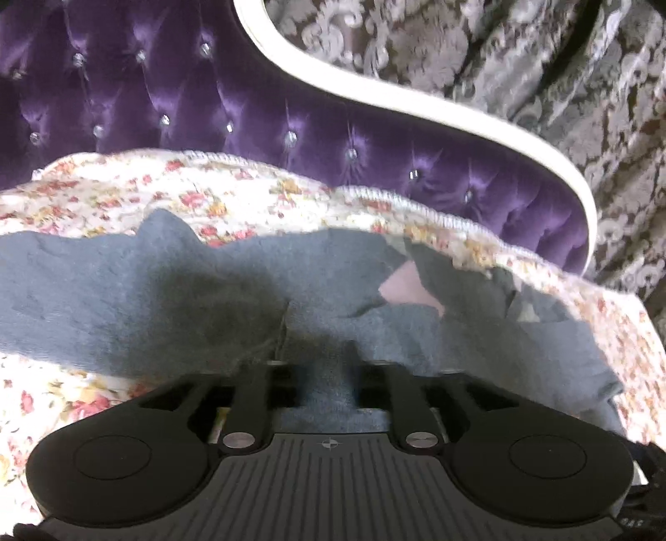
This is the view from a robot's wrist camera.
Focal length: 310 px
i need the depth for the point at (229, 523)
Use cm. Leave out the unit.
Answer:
3.7
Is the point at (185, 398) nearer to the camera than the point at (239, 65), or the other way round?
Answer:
point at (185, 398)
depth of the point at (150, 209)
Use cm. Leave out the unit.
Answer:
25.4
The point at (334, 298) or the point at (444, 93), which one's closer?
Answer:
point at (334, 298)
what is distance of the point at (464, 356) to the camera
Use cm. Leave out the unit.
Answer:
22.2
